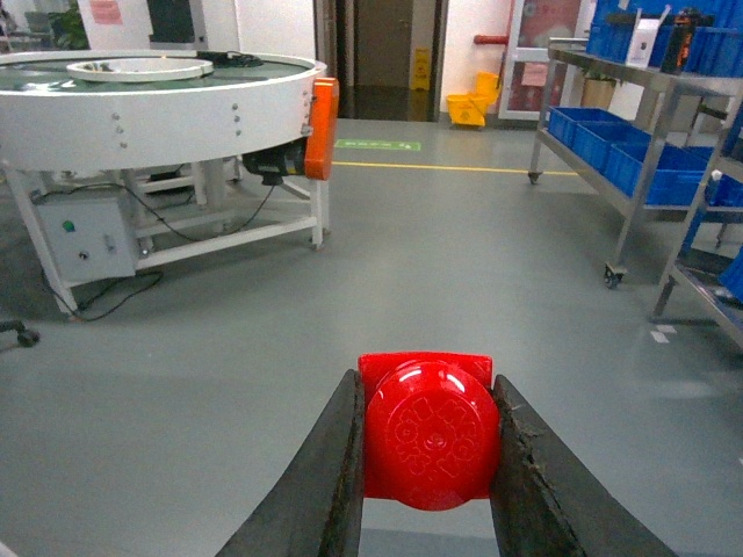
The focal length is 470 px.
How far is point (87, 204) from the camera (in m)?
1.659
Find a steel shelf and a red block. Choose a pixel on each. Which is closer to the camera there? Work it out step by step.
Steel shelf: at (603, 175), depth ≈ 236.4 cm
Red block: at (431, 435), depth ≈ 8.3 cm
Comparison: 8.3 < 236.4
Closer to the camera: red block
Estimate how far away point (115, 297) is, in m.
2.020
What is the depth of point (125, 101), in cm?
148.8
